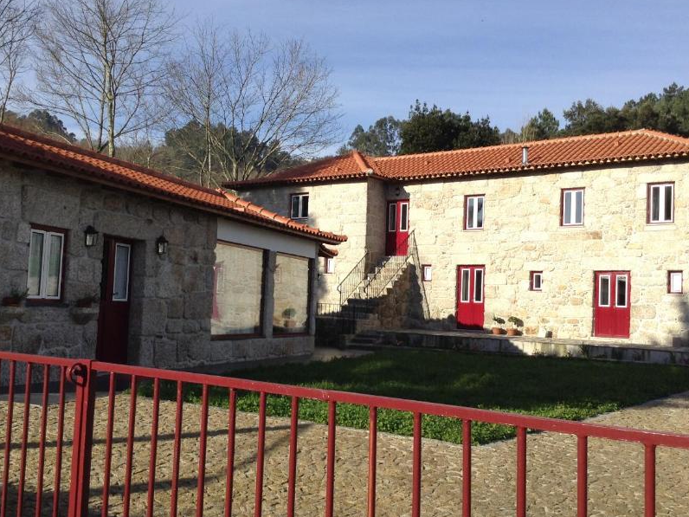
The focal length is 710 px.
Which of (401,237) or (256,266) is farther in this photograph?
(401,237)

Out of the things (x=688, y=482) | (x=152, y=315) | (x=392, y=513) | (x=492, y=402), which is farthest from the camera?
(x=152, y=315)

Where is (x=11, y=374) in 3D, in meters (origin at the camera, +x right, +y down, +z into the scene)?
(-1.60, 0.56, 3.35)

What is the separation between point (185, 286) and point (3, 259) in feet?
11.7

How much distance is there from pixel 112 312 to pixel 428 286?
1457 centimetres

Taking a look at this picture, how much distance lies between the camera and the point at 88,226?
9991mm

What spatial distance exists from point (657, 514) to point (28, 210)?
789 cm

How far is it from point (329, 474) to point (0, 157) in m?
7.69

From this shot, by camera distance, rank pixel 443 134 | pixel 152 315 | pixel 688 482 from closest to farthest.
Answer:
pixel 688 482
pixel 152 315
pixel 443 134

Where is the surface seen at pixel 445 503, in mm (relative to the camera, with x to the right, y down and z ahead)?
(687, 1676, 4900)

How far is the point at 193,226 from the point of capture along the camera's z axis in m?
12.1

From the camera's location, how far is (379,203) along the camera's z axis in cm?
2474

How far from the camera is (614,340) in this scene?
2020cm

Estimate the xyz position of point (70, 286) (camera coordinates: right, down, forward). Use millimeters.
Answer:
(-3827, 387, 9768)

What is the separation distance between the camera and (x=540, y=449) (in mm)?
6871

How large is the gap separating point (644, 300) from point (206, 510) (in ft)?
59.7

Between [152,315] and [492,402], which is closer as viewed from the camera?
[492,402]

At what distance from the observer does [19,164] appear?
8.93m

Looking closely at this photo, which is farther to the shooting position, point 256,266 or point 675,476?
point 256,266

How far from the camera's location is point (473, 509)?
4821mm

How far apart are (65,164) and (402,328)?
1535cm

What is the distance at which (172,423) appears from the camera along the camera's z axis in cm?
681

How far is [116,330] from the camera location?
35.6 feet
